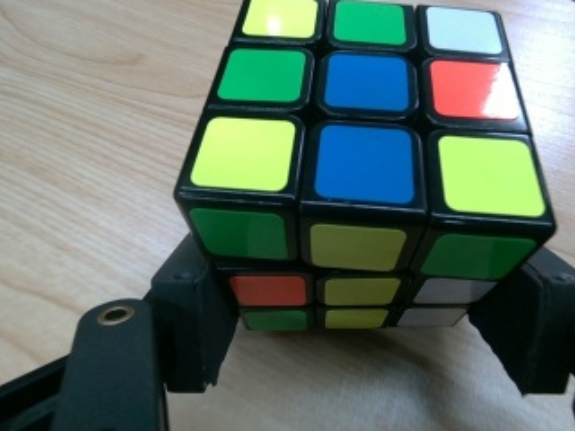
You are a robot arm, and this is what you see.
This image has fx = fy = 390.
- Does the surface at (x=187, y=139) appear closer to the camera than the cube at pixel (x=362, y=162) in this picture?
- No.
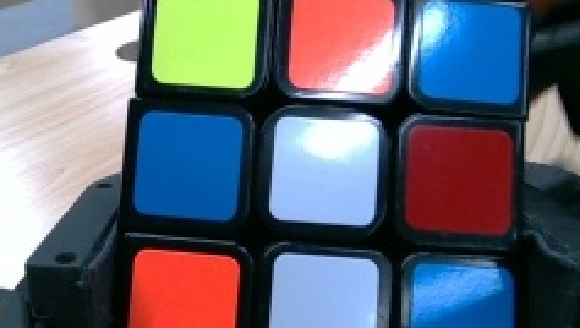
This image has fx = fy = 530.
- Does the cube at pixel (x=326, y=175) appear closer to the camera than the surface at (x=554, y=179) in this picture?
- Yes.
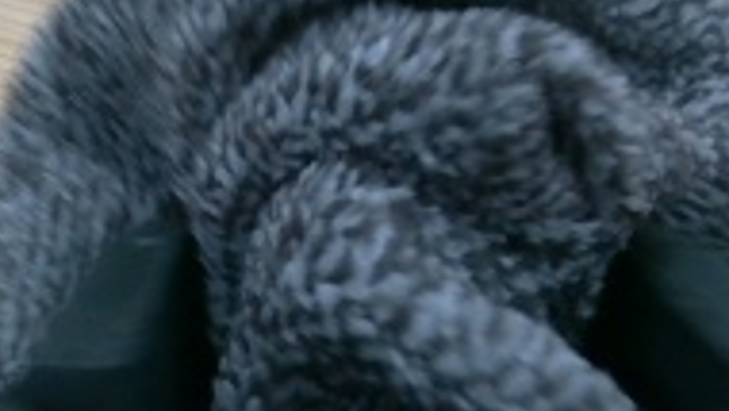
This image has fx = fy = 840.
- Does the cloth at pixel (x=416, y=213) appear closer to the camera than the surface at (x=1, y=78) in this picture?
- Yes.
